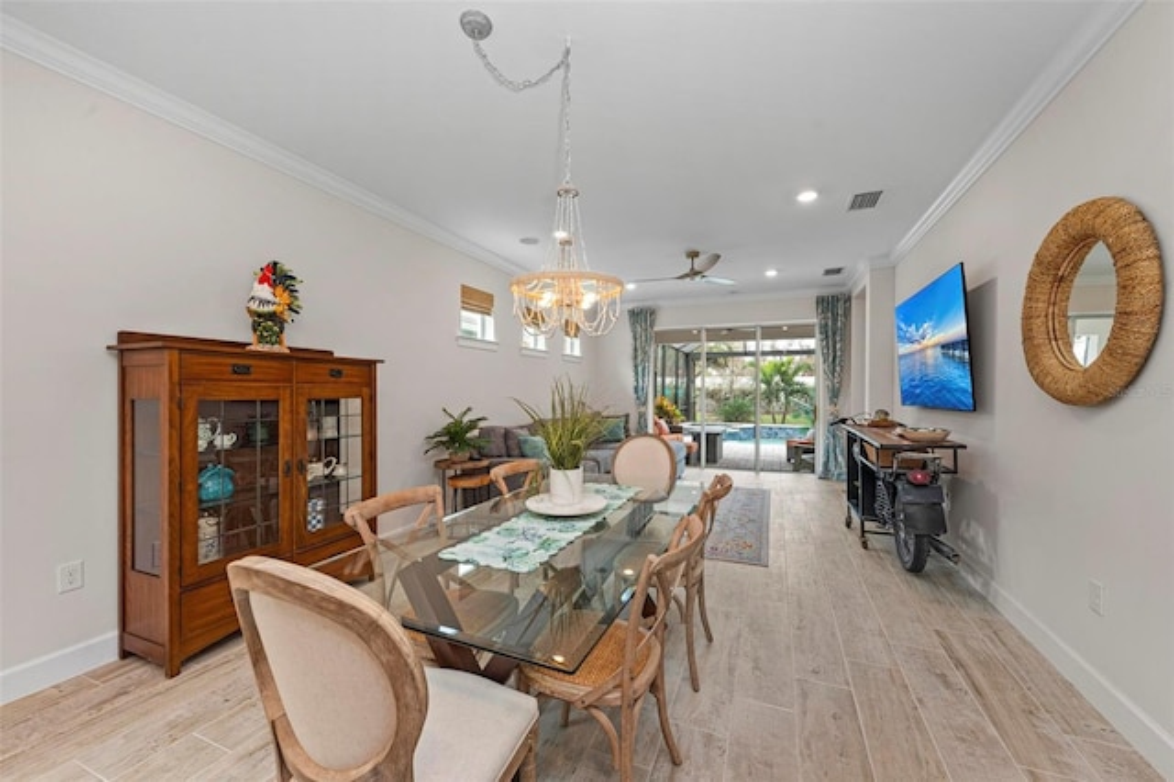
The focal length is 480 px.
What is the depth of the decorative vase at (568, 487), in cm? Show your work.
Edges: (566, 469), (566, 504)
Physical size ≈ 16.8 cm
Size in pixels = 504 - 469 = 35 px
Distance from the camera = focal length * physical size / size in pixels = 480 * 16.8 / 35 = 230.4 cm
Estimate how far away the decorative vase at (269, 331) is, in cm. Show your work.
Edges: (251, 333), (285, 333)
Physical size ≈ 19.1 cm
Size in pixels = 285 - 251 = 34 px
Distance from the camera = focal length * physical size / size in pixels = 480 * 19.1 / 34 = 269.6 cm
